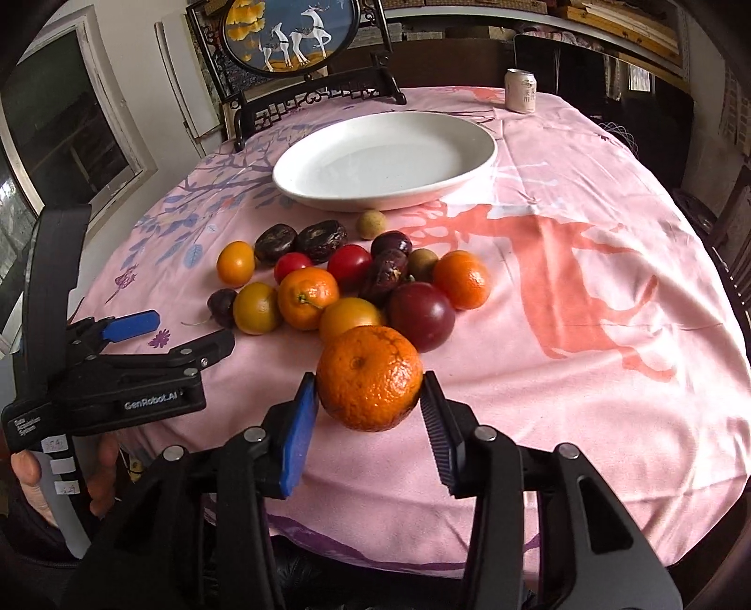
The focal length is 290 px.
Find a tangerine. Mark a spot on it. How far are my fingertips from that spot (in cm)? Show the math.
Where the fingertips would meet: pixel (374, 386), depth ≈ 12.9 cm
Tangerine: pixel (369, 376), depth ≈ 10.3 cm
Ahead = object depth - fingertip depth = 10.3 - 12.9 = -2.6 cm
Right of the fingertips ≈ -0.2 cm
Down from the fingertips ≈ -1.1 cm
Total distance = sqrt(ahead^2 + right^2 + down^2) = sqrt((-2.6)^2 + (-0.2)^2 + (-1.1)^2) = 2.8 cm
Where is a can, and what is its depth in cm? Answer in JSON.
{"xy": [520, 83], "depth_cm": 36.6}
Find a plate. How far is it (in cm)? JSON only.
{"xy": [387, 159], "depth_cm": 31.8}
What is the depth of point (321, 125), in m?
0.47
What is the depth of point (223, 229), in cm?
30.1
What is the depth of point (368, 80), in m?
0.52
